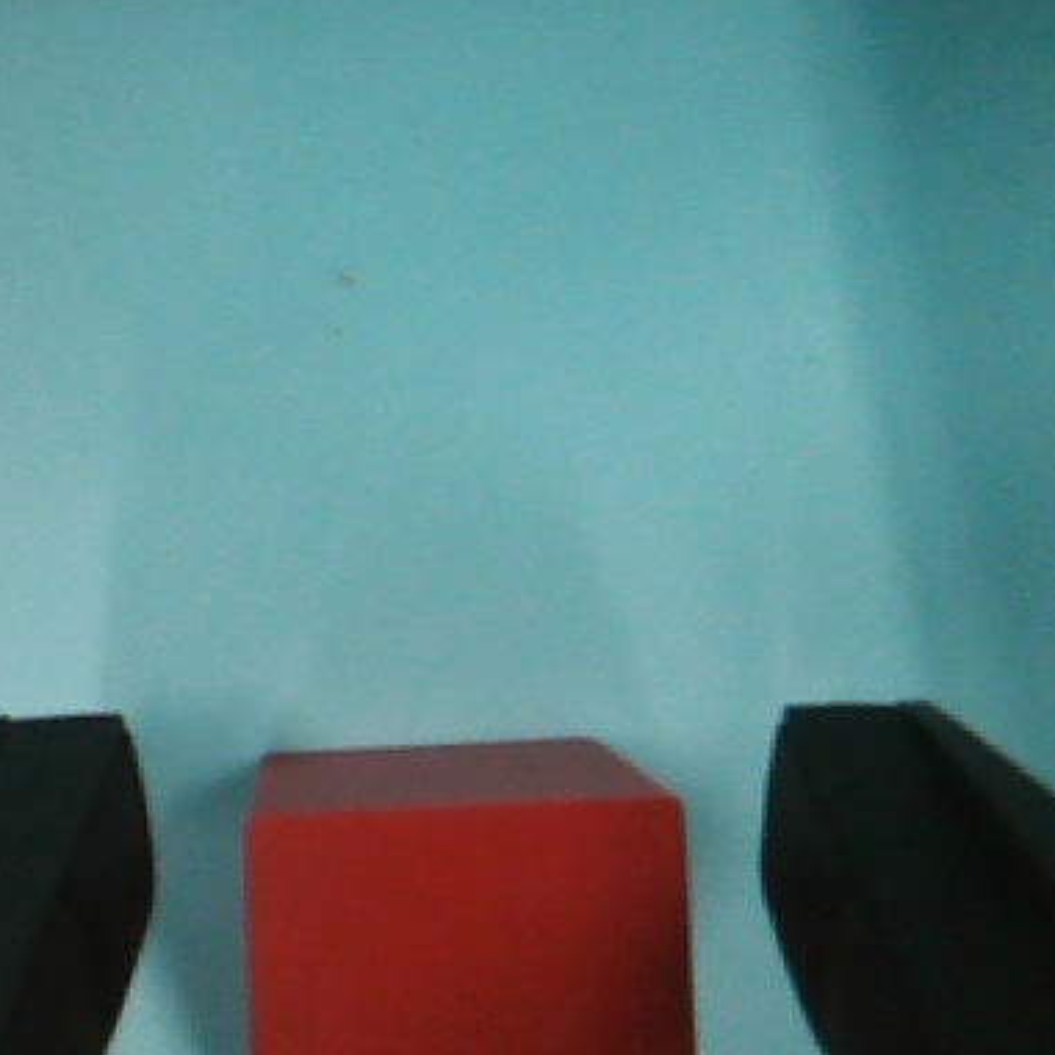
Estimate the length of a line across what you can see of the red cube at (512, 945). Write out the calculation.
Physical size ≈ 3.6 cm
Opposite edges: (251, 956), (688, 938)
Size in the image = √((688 − 251)² + (956 − 938)²) = 437 px
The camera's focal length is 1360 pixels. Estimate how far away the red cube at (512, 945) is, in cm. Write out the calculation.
Distance = focal length × physical size / size in the image = 1360 × 3.6 / 437 = 11.2 cm
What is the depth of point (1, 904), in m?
0.09
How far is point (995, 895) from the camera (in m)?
0.09
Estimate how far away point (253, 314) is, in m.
0.15
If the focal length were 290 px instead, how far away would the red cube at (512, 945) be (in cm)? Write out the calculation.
Distance = focal length × physical size / size in the image = 290 × 3.6 / 437 = 2.4 cm
